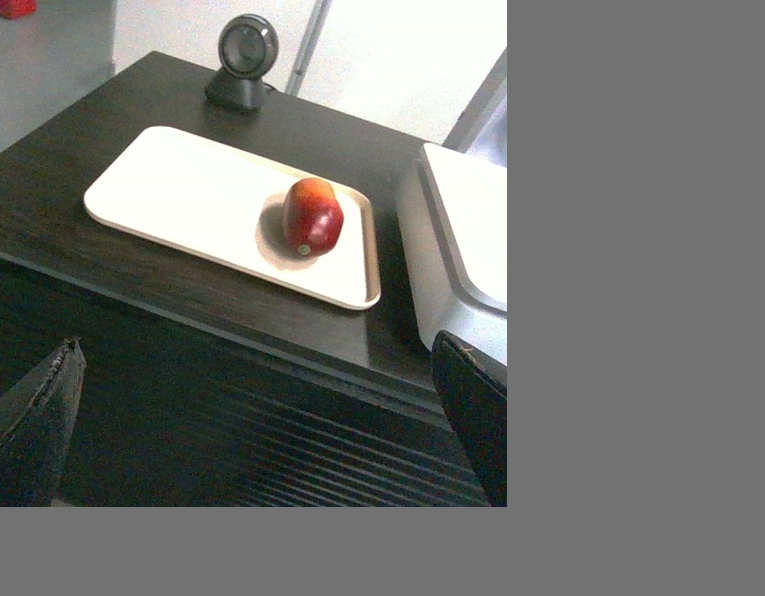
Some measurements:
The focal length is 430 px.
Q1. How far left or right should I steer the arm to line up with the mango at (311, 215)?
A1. Should be 83mm right.

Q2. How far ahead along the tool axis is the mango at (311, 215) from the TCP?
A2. About 297mm, forward only.

